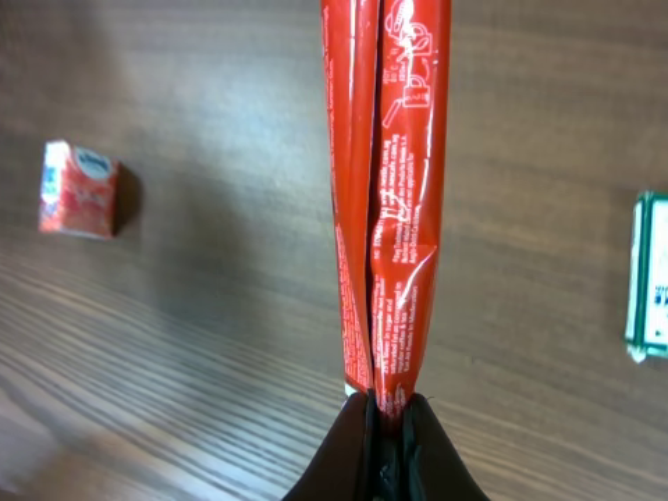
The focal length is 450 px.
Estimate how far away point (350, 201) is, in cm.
8.5
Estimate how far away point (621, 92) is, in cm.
30.2
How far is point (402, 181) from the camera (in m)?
0.082
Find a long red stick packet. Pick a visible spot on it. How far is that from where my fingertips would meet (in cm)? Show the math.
Where the fingertips would meet: pixel (388, 415), depth ≈ 9.5 cm
Long red stick packet: pixel (388, 173), depth ≈ 8.3 cm
Forward = object depth - fingertip depth = 8.3 - 9.5 = -1.2 cm
Right of the fingertips ≈ 0.0 cm
Down from the fingertips ≈ -4.9 cm
Straight-line distance = √(forward² + right² + down²) = √((-1.2)² + 0.0² + (-4.9)²) = 5.0 cm
